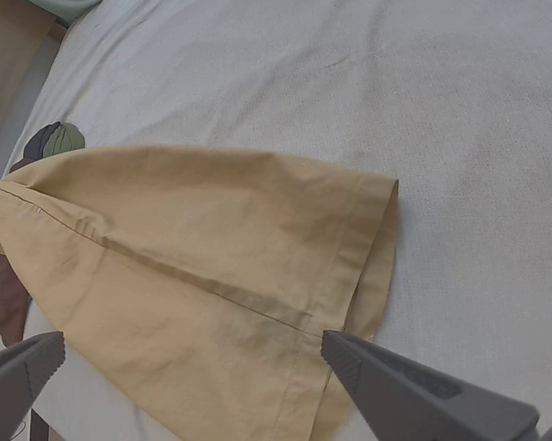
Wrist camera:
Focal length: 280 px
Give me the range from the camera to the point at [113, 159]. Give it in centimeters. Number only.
22.8
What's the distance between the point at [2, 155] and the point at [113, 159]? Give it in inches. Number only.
37.9
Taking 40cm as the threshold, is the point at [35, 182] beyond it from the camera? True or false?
False
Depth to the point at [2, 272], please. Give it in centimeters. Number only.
37.9
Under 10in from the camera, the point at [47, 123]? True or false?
False
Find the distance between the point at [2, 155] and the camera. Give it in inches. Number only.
26.7
